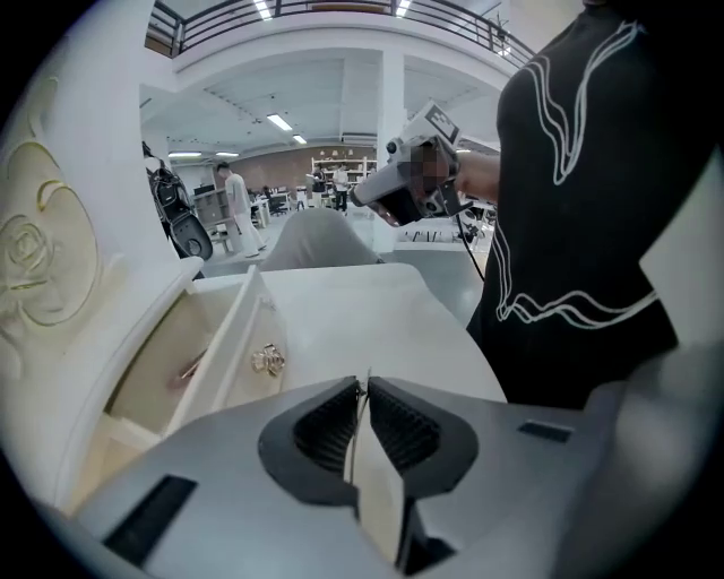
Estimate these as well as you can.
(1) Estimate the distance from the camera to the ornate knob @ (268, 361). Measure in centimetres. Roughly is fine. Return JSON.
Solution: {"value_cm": 10}
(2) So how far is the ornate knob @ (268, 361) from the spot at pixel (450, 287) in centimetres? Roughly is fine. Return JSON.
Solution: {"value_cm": 210}
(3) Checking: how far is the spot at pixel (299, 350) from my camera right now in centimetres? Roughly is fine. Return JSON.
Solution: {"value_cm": 17}
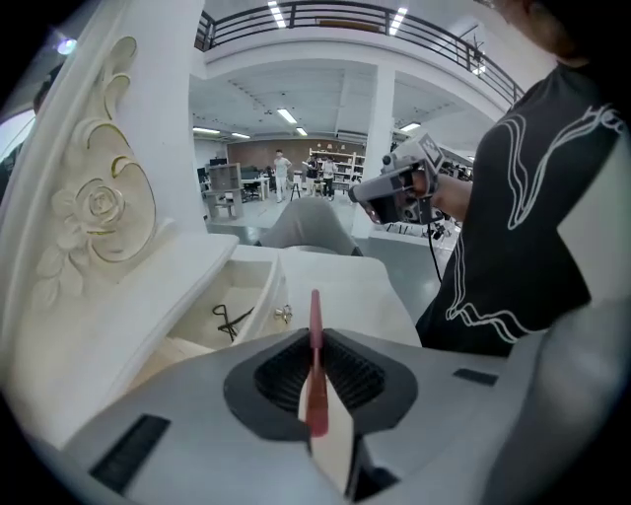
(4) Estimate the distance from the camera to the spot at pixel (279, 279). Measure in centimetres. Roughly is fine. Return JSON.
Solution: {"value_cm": 19}
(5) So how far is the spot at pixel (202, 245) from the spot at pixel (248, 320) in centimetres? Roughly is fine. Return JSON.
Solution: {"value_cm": 16}
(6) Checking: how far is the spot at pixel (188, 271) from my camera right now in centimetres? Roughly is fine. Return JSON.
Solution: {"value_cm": 15}
